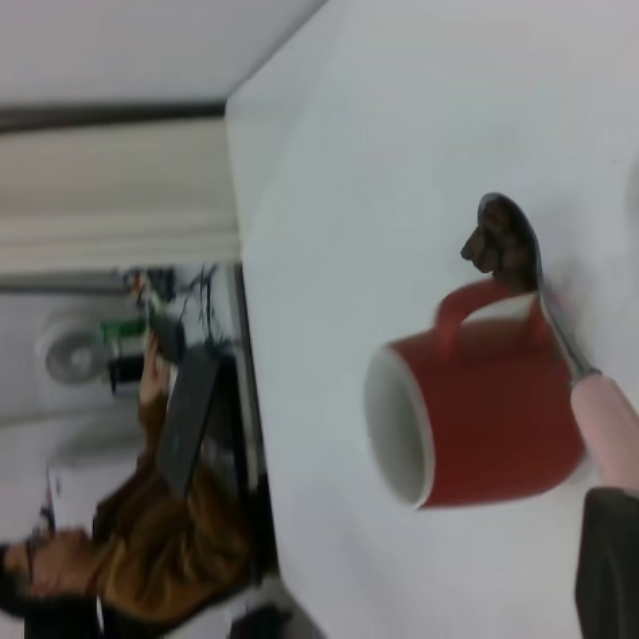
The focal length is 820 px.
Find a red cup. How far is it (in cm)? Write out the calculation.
Location: (472, 424)
Edge pixels: (447, 297), (488, 501)
Apparent span = sqrt((488 - 447)**2 + (501 - 297)**2) = 208 px
True span ~ 9.7 cm
Depth = focal length * true span / apparent span = 820 * 9.7 / 208 = 38.2 cm
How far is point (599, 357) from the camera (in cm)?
37.6
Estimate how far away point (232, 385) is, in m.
1.400
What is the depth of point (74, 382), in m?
2.857
